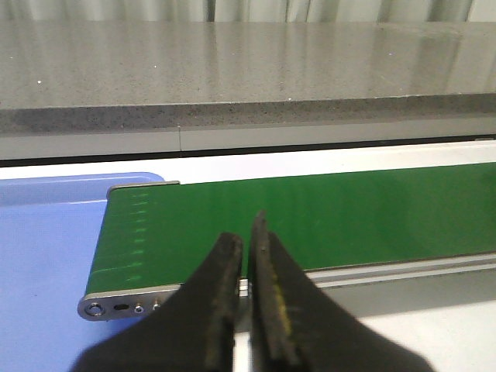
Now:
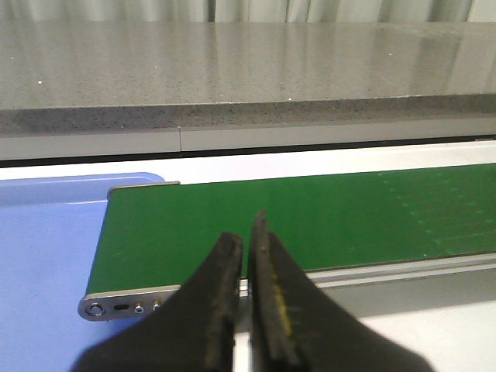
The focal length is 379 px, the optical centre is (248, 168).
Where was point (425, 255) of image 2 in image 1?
[424, 255]
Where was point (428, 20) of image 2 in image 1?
[428, 20]
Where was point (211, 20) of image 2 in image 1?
[211, 20]
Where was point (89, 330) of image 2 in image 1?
[89, 330]
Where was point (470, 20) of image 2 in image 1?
[470, 20]
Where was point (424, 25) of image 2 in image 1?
[424, 24]
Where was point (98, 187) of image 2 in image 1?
[97, 186]
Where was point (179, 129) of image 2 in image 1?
[179, 128]
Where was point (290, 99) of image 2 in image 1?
[290, 99]
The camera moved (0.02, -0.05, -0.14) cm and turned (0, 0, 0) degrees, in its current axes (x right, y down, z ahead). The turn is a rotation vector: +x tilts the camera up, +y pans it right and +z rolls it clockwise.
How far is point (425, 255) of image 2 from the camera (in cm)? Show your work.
Match in image 1: (424, 255)
Lens distortion: small
Corrected for the turn = (424, 255) rotated by (0, 0, 0) degrees = (424, 255)
Disparity in x = 424 - 425 = -1 px, too small to triangulate
Estimated depth ≈ 35.3 cm
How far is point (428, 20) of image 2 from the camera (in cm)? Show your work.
Match in image 1: (428, 20)
Lens distortion: small
Corrected for the turn = (428, 20) rotated by (0, 0, 0) degrees = (428, 20)
Disparity in x = 428 - 428 = 0 px, too small to triangulate
Estimated depth ≈ 123.4 cm
